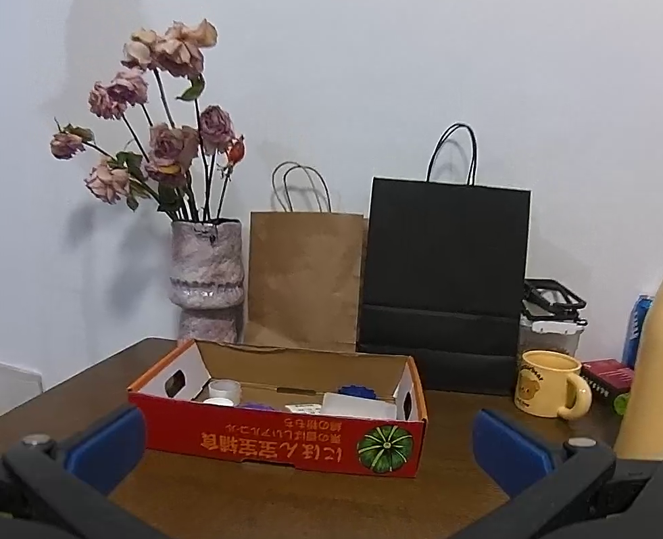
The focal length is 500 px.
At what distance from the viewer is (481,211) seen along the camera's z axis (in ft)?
2.406

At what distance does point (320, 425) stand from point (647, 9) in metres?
0.927

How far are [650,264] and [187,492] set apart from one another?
836mm

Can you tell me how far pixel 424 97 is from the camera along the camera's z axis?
82.7 centimetres

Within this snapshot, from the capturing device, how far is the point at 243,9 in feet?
2.825

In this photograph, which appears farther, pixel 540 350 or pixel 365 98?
pixel 365 98

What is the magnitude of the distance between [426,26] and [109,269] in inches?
30.90

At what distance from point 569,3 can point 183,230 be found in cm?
80.3

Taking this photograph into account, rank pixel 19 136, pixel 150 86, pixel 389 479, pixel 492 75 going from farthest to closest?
pixel 19 136 → pixel 150 86 → pixel 492 75 → pixel 389 479

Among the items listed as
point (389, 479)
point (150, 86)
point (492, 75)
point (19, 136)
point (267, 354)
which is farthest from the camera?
point (19, 136)

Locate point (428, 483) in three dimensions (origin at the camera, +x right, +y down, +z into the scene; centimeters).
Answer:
(10.3, 22.4, 48.8)

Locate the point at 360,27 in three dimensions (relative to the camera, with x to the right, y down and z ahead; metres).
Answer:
(0.055, -0.434, 0.829)

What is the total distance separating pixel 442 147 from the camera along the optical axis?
83.5 cm

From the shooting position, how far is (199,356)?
72.1 cm

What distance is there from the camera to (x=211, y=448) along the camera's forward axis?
1.666 feet

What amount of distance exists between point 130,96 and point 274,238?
34.0 cm

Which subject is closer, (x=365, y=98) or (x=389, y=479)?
(x=389, y=479)

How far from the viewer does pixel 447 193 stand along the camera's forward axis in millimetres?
744

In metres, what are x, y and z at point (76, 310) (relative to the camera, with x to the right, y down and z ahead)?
(-0.565, 0.086, 1.012)

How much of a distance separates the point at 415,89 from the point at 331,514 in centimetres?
68.7

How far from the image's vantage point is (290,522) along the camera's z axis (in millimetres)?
410

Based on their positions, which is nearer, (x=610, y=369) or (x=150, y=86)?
(x=610, y=369)

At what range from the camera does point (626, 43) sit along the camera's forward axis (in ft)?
2.434
